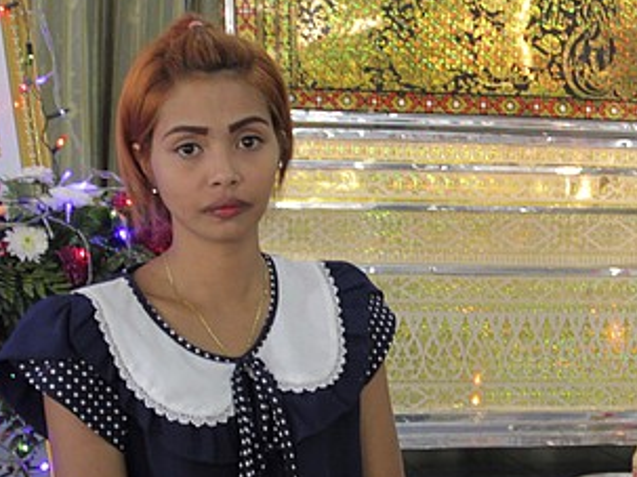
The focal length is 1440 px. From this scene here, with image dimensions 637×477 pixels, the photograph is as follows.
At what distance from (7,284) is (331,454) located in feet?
2.00

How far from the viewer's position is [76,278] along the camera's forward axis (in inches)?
86.9

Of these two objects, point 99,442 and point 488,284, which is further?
point 488,284

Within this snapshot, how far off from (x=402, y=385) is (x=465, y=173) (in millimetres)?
650

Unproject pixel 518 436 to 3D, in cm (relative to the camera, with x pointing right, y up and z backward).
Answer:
(55, -54, -390)

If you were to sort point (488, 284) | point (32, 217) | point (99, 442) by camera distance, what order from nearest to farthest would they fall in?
point (99, 442) → point (32, 217) → point (488, 284)

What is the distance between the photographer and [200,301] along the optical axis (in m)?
1.85

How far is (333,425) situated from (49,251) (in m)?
0.62

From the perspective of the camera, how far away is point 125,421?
173 centimetres

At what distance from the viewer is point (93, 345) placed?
175cm

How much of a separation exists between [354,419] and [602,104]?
2.62 metres

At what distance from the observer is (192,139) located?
1.78 metres

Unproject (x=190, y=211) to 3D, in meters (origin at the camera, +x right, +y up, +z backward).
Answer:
(-0.16, 0.03, -1.80)

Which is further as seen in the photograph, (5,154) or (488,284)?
(488,284)

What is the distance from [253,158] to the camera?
1.79 m

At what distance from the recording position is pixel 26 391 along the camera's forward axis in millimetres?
1779

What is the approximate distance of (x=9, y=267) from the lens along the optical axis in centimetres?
216

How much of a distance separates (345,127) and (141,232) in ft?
6.43

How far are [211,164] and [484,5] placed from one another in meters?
2.58

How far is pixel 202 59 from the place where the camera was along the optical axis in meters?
1.79

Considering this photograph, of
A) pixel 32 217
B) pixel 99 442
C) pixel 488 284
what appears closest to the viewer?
pixel 99 442

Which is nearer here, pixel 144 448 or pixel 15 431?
pixel 144 448

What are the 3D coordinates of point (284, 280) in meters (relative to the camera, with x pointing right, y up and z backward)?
(-0.04, -0.06, -1.90)
